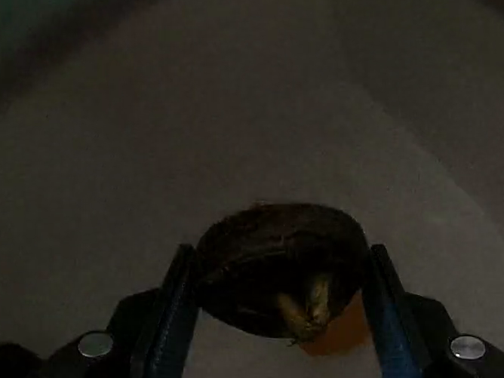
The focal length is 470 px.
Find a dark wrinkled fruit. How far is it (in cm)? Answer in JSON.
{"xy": [279, 255], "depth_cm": 9.9}
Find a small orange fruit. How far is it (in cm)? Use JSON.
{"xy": [339, 334], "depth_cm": 18.9}
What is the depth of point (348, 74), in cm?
25.9
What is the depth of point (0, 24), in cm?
13.6
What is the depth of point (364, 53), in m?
0.232
